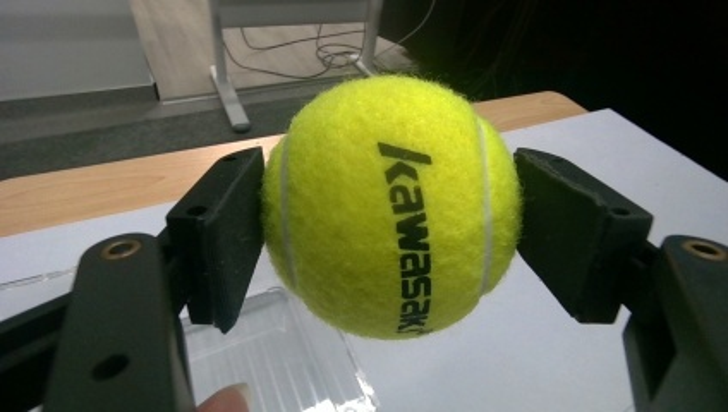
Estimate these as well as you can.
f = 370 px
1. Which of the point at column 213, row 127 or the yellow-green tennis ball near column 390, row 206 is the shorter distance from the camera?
The yellow-green tennis ball near column 390, row 206
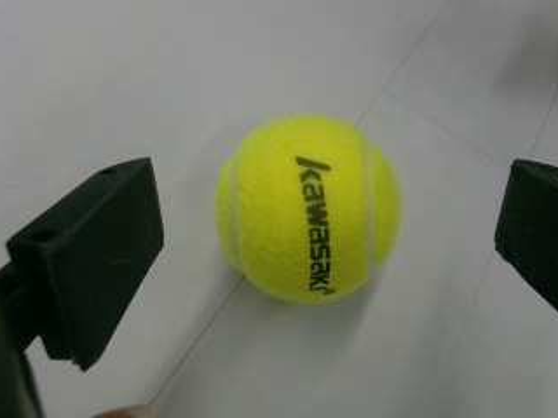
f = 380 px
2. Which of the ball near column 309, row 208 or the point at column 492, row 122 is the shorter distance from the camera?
The ball near column 309, row 208
